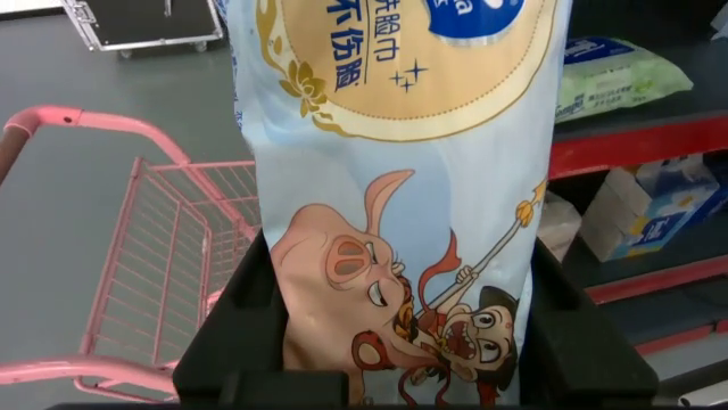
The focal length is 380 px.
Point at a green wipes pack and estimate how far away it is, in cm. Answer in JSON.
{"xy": [618, 75], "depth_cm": 35.9}
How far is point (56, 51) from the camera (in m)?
2.303
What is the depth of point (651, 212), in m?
0.644
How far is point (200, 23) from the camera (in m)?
2.135
